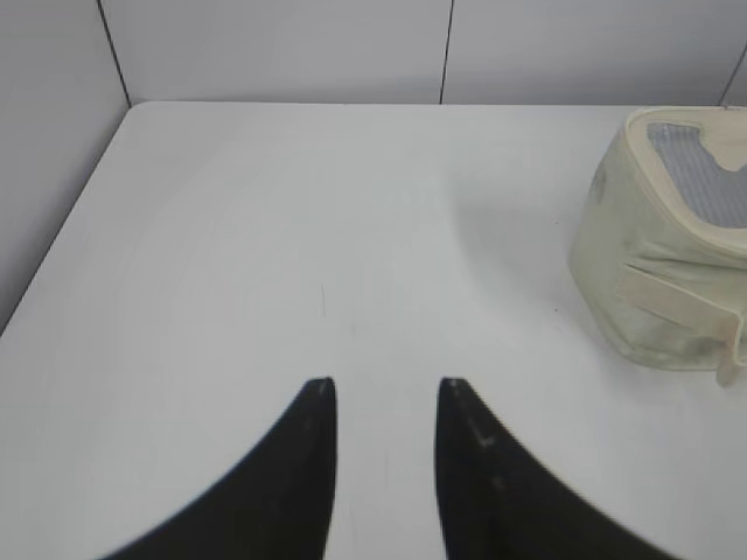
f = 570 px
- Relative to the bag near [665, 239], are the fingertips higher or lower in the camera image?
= lower
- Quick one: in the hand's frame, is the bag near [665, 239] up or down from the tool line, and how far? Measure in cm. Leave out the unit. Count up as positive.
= -4.5
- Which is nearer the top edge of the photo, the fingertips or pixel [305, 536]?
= the fingertips
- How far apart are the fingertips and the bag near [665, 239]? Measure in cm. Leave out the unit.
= 31.6
